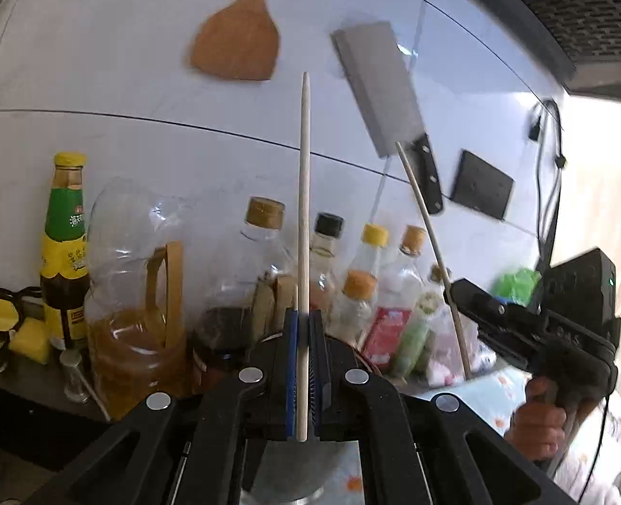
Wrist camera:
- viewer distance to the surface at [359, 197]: 15.4 inches
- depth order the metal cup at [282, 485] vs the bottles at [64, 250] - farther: The bottles
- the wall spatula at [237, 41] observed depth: 10.3 inches
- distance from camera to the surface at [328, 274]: 13.5 inches
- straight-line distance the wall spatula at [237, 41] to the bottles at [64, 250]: 11.7 inches
